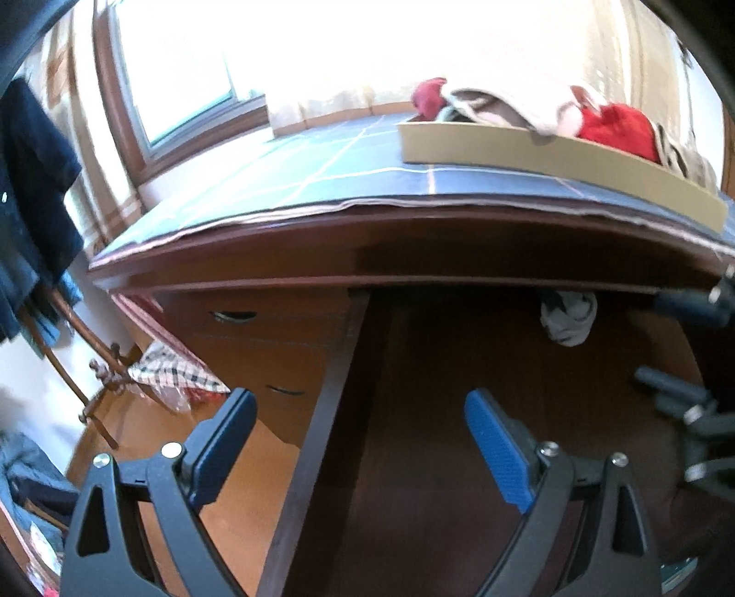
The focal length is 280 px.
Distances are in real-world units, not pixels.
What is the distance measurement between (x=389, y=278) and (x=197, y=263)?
161 millimetres

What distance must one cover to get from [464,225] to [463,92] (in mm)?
133

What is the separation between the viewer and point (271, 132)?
0.66 meters

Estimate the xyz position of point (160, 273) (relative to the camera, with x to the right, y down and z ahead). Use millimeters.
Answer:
(-205, -41, 237)

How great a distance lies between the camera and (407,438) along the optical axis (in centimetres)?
20.4

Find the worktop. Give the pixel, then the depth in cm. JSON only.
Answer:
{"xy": [322, 184], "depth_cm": 18.6}

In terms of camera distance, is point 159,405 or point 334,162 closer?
point 334,162

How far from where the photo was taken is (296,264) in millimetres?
191

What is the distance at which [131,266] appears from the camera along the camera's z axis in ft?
0.76

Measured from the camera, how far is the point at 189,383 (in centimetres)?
89.2

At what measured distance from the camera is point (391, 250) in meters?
0.16

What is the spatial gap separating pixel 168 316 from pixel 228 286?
24.1 centimetres

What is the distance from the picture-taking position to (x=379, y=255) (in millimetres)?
170

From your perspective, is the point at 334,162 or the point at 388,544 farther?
the point at 334,162

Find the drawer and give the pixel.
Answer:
(460, 413)

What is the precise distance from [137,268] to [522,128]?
1.218 feet

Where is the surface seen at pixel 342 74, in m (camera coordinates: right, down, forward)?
(-0.041, -0.568, 0.489)

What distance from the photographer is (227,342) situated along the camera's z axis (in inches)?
14.99

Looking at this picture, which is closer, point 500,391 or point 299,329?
point 500,391
